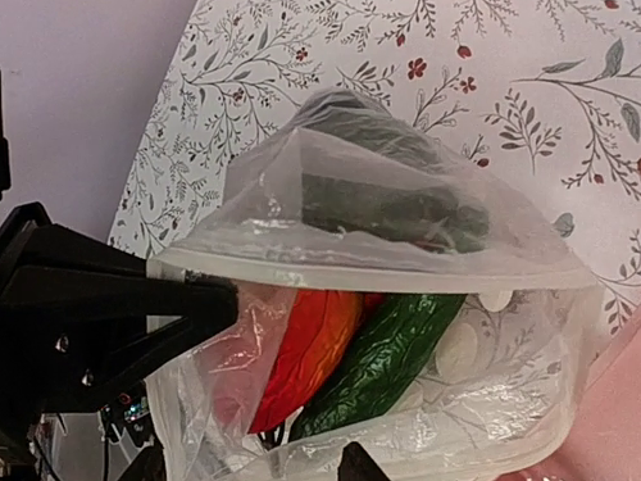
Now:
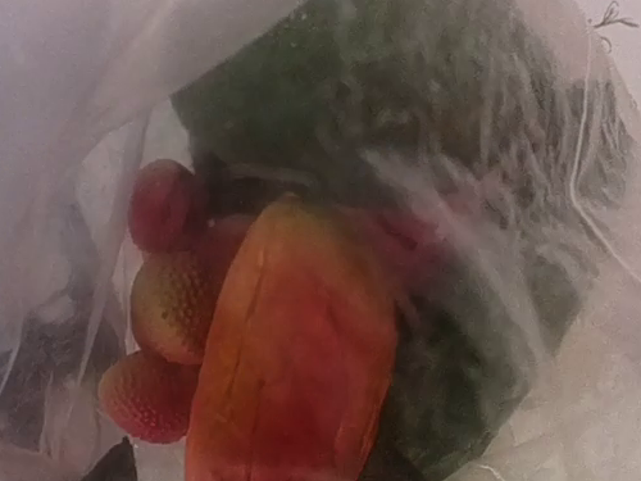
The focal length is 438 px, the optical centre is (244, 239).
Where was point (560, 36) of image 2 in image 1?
[432, 122]
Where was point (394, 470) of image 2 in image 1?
on the gripper
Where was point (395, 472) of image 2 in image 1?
on the gripper
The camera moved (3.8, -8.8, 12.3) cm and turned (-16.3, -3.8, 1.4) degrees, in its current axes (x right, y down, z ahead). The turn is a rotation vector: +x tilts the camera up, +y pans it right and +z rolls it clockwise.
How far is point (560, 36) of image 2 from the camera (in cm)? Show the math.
In image 1: (432, 122)
Lens distortion: too large to triangulate
Depth ~ 10.7 cm
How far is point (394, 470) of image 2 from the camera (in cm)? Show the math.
In image 1: it moves with the camera, so can't triangulate
Depth ~ 7.6 cm
